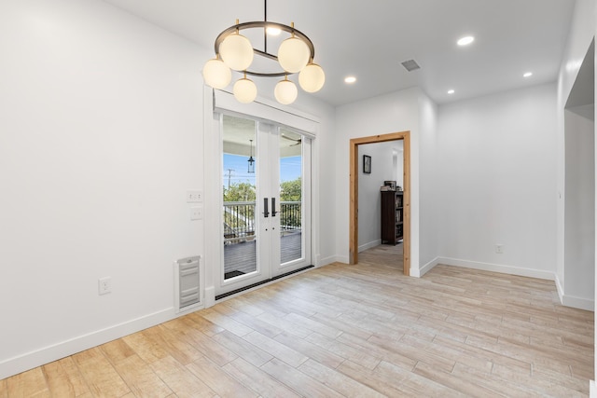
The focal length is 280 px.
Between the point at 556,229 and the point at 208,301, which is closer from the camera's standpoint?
the point at 208,301

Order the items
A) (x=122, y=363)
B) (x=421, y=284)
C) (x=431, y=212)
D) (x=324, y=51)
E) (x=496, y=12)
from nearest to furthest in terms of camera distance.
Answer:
1. (x=122, y=363)
2. (x=496, y=12)
3. (x=324, y=51)
4. (x=421, y=284)
5. (x=431, y=212)

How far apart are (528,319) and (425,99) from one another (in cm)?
311

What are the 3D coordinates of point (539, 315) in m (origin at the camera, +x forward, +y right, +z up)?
(2.78, 2.38, -1.15)

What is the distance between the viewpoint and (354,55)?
10.4 ft

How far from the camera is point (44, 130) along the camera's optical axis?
201 centimetres

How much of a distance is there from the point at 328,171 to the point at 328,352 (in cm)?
315

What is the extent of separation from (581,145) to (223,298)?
4.11 metres

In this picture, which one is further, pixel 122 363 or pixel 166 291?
pixel 166 291

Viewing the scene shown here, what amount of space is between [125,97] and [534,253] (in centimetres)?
539

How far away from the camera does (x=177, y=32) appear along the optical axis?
2.69 m

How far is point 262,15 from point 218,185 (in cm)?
173

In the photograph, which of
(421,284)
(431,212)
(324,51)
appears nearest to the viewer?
(324,51)

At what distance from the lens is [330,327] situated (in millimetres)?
2537

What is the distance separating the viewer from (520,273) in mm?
4117

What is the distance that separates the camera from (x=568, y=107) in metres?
2.92

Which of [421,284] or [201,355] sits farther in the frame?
[421,284]

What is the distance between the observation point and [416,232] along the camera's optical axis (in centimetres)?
407

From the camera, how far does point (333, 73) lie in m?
3.61

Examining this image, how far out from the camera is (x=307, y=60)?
1.51m

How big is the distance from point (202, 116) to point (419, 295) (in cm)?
316

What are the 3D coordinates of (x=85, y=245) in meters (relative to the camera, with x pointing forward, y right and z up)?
(2.20, -1.66, -0.36)

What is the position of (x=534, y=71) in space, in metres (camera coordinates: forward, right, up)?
(3.54, 2.96, 1.61)
